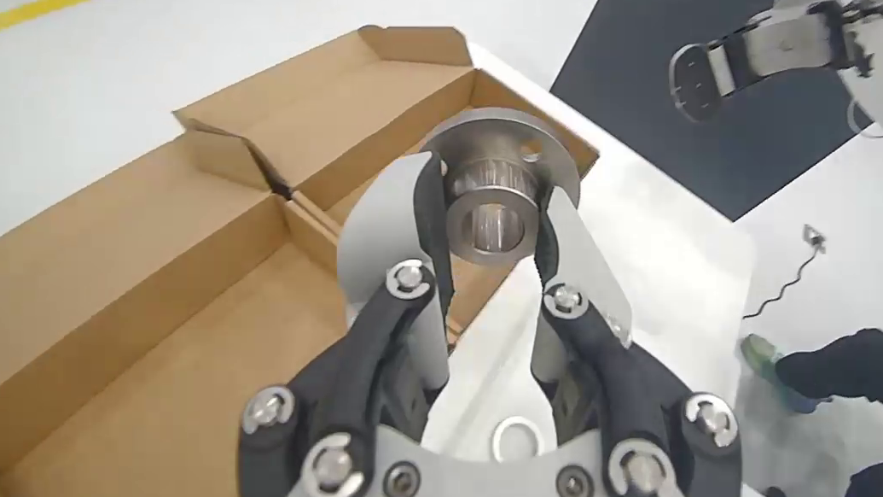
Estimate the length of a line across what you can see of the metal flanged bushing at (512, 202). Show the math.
True size ≈ 4.9 cm
Opposite edges: (488, 108), (526, 255)
Size in pixels = √((526 − 488)² + (255 − 108)²) = 152 px
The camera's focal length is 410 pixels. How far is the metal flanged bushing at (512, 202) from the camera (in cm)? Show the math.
Depth = focal length × true size / size in pixels = 410 × 4.9 / 152 = 13.2 cm
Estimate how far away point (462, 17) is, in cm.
204.8
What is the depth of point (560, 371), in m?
0.088
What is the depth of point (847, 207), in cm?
208.7
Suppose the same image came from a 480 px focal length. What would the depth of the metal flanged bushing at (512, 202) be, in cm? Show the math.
Depth = focal length × true size / size in pixels = 480 × 4.9 / 152 = 15.5 cm
